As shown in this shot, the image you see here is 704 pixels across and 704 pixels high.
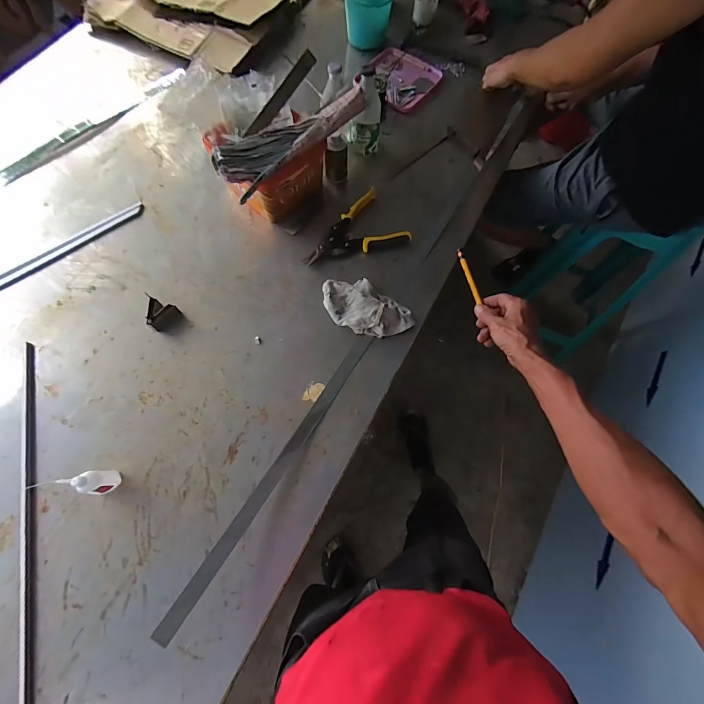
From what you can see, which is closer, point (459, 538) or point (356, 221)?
point (459, 538)

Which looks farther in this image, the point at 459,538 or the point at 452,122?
the point at 452,122

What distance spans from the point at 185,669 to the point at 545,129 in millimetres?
2329

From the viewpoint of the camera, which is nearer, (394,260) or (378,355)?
(378,355)

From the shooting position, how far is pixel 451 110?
2.964ft

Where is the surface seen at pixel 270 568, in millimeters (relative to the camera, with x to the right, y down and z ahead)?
(-127, 340, 547)

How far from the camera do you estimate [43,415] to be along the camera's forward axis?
2.039 feet

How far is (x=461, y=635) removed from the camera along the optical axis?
1.088 ft

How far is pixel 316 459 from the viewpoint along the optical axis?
0.605 meters

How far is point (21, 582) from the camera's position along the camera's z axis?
1.763 feet

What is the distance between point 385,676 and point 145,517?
1.483ft

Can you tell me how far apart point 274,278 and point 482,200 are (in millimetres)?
524

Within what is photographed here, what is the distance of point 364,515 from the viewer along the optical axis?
1.308 meters

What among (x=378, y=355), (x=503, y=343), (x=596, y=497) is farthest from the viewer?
(x=378, y=355)

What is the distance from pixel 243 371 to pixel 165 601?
371mm

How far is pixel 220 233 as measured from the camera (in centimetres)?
75.2

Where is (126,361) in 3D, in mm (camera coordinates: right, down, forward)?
(-421, 18, 651)

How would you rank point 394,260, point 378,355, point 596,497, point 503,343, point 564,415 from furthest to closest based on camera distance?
point 394,260
point 378,355
point 503,343
point 564,415
point 596,497

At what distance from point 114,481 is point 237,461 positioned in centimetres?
19.8

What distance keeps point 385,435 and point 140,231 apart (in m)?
1.050

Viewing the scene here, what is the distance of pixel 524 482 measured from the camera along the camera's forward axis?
1311mm

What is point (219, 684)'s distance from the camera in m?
0.506

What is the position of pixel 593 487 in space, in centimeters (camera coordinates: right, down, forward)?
(27.3, 15.3, 39.4)
